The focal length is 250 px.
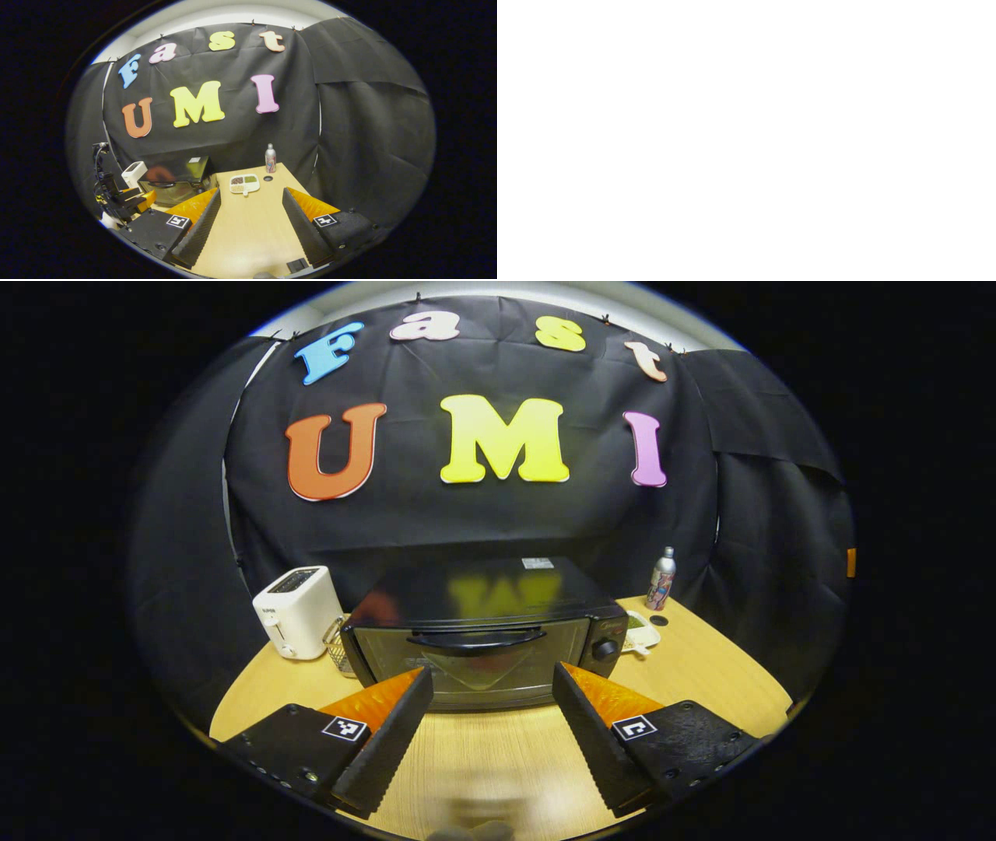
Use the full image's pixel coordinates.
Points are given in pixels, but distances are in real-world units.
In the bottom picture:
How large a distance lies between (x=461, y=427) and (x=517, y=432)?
139mm

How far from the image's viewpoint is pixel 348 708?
82mm

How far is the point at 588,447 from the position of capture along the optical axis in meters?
0.565

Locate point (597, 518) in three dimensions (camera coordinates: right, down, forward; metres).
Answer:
(0.280, -0.149, 0.626)

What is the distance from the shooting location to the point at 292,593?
0.321 meters

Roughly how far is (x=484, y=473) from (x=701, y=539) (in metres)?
0.861

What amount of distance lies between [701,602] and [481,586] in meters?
0.966

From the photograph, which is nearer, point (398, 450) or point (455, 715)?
point (455, 715)

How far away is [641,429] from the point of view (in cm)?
55.3

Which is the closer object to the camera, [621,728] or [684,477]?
[621,728]

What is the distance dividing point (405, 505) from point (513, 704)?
501mm

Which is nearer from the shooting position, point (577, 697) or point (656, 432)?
point (577, 697)

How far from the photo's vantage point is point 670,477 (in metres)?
0.622

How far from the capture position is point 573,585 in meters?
0.302

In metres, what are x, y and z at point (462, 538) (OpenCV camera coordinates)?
(-0.077, -0.077, 0.577)

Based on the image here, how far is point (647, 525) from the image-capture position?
661 mm

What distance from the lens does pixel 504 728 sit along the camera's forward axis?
26.2cm
